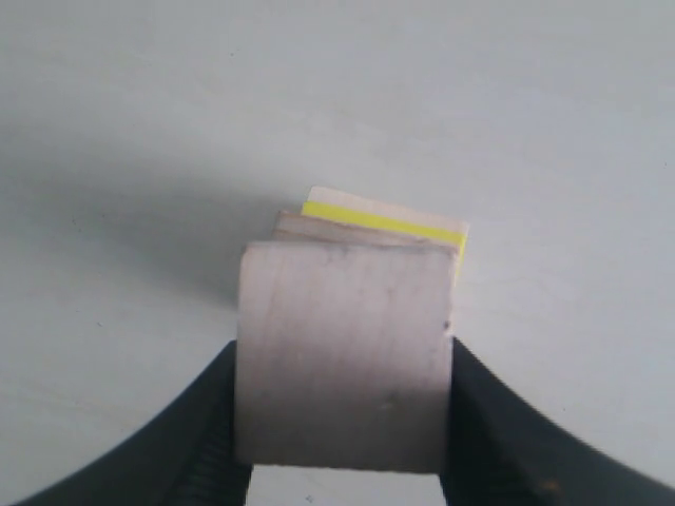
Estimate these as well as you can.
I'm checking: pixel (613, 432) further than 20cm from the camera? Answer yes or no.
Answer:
yes
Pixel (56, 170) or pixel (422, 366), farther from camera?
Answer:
That would be pixel (56, 170).
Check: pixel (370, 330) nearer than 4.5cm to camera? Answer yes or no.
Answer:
no
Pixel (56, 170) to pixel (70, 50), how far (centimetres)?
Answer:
Somewhere around 8.2cm.
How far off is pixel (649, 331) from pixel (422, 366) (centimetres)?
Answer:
Best guess: 27.5cm.
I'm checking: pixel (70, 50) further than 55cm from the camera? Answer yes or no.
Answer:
no
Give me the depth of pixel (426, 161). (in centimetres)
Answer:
Approximately 33.0cm.
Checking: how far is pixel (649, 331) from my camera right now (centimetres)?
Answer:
Depth: 31.2cm.
